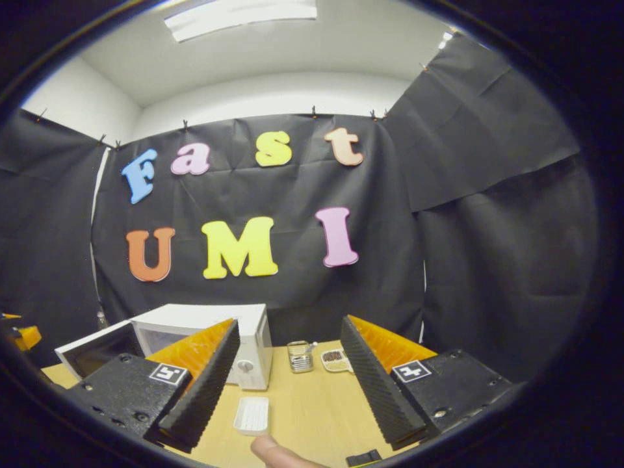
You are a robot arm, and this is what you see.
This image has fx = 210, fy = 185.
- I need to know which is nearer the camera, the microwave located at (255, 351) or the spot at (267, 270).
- the microwave located at (255, 351)
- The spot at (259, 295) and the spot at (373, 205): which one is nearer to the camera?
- the spot at (259, 295)
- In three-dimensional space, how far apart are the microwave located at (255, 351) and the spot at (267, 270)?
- 49.2 cm
